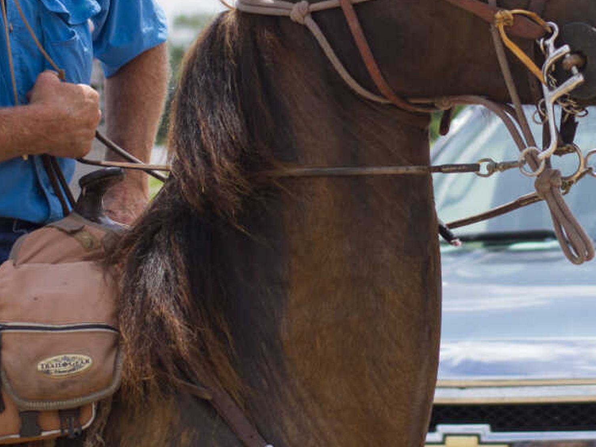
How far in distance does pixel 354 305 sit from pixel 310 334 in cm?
10

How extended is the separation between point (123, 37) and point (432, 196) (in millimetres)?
951

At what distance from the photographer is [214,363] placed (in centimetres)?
269

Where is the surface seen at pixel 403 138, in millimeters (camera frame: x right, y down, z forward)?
(201, -161, 2693)

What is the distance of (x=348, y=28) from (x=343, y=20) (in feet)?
0.07

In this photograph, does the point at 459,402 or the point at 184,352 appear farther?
the point at 459,402

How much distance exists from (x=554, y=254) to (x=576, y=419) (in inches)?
48.8

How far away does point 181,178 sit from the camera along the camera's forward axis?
107 inches

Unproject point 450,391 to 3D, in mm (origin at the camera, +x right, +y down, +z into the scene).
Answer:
(462, 508, 4330)

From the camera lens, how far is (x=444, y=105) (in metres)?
2.65

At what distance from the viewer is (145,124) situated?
3.37 m

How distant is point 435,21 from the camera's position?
8.43ft

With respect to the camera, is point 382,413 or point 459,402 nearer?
point 382,413

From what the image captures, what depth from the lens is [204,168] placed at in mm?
2673

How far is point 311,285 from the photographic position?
2.69 meters

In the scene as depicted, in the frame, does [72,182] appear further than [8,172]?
Yes

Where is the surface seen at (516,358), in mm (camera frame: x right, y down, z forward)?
(665, 409, 4337)

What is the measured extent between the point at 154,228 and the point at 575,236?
31.7 inches

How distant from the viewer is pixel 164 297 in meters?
2.67

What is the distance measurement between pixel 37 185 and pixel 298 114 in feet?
2.22

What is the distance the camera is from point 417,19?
2.58 meters
